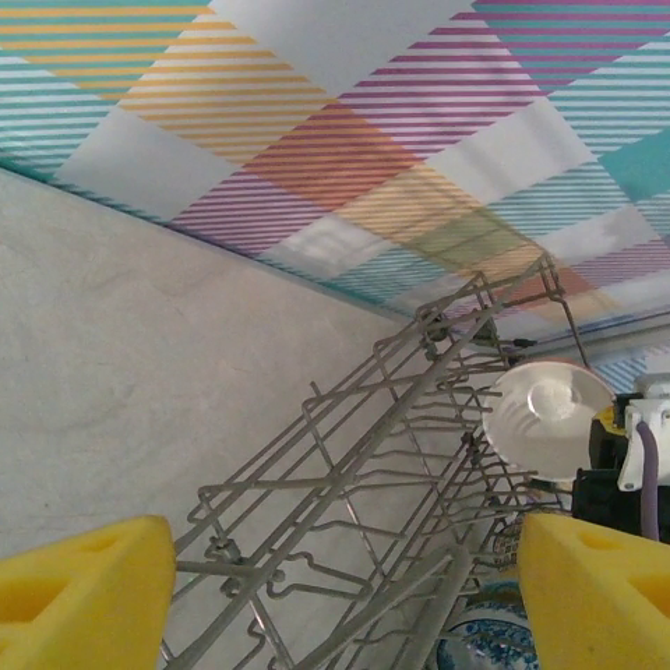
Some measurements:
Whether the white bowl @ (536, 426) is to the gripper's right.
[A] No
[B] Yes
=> [B] Yes
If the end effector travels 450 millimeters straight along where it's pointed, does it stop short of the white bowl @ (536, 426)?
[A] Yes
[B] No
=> [B] No
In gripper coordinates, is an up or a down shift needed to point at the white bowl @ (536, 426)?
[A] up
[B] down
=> [B] down
